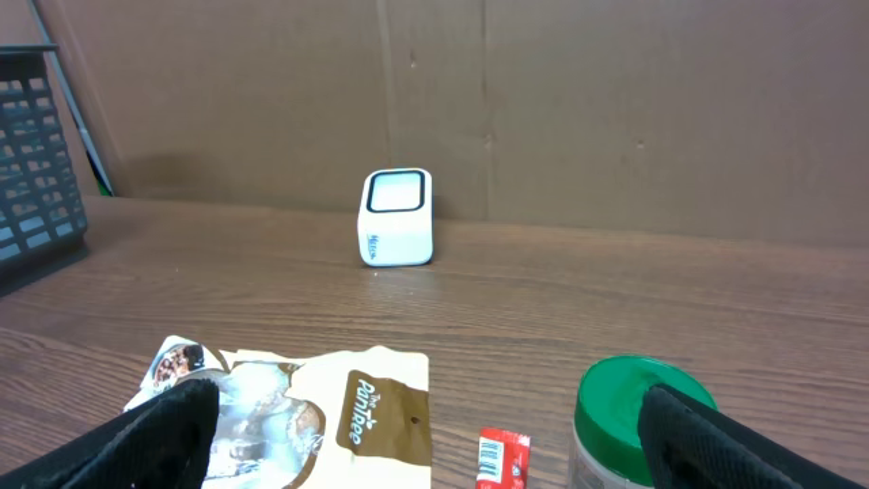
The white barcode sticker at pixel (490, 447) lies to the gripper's right.
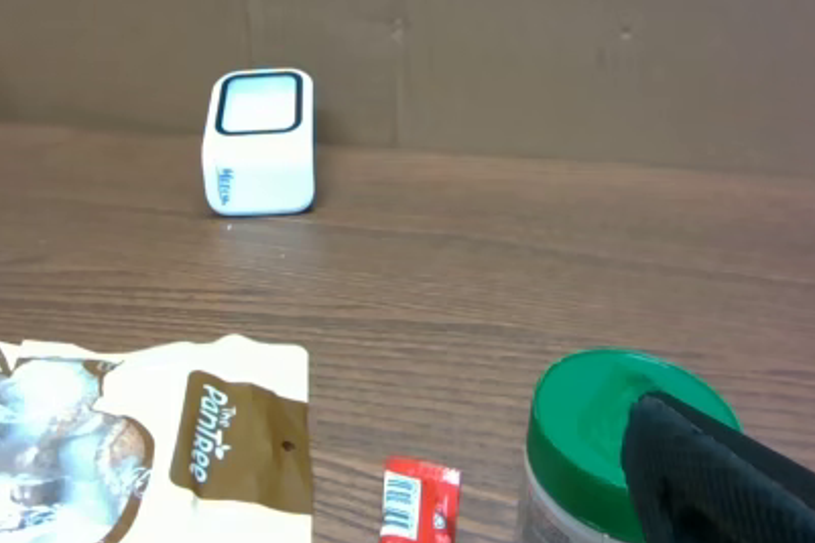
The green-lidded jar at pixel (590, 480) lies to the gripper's right.
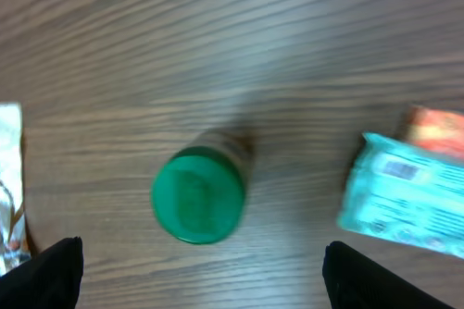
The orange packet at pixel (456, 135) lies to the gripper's right.
